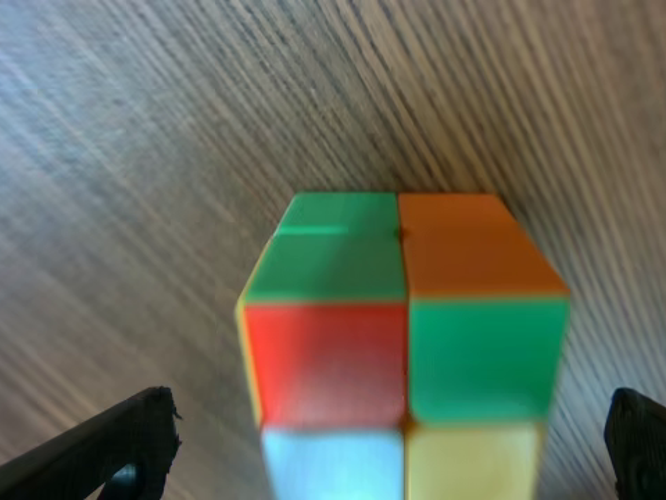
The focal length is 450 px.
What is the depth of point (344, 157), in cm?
10.6
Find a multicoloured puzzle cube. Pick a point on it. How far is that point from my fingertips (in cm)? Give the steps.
Where the fingertips would meet: pixel (389, 411), depth ≈ 9.5 cm
Multicoloured puzzle cube: pixel (403, 306), depth ≈ 6.6 cm
Forward = object depth − fingertip depth = 6.6 − 9.5 = -2.9 cm
Right of the fingertips ≈ 0.2 cm
Down from the fingertips ≈ -2.6 cm
Total distance = √(forward² + right² + down²) = √((-2.9)² + 0.2² + (-2.6)²) = 3.9 cm
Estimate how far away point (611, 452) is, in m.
0.10
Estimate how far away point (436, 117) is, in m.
0.10
